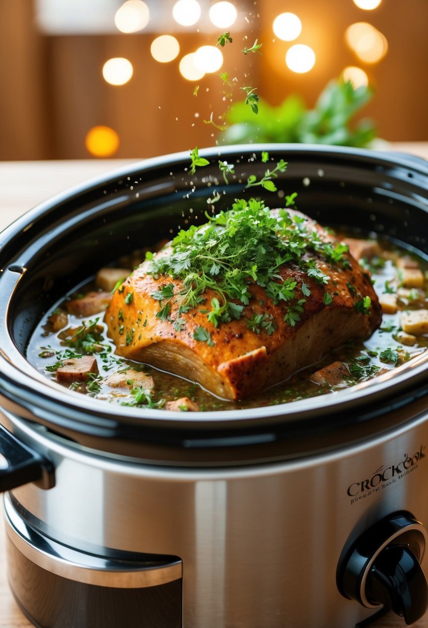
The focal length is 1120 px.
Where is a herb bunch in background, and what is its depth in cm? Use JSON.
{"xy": [303, 119], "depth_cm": 142.6}
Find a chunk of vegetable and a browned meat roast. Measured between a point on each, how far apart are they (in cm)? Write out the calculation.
Chunk of vegetable: pixel (130, 380), depth ~ 72.0 cm
Browned meat roast: pixel (243, 301), depth ~ 71.6 cm
Gap across the image ~ 8.8 cm
Depth gap = 72.0 - 71.6 = 0.4 cm
Distance = sqrt(gap across the image**2 + depth gap**2) = sqrt(8.8**2 + 0.4**2) = 8.8 cm
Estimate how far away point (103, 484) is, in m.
0.624
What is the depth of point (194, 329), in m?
0.714
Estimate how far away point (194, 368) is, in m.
0.719
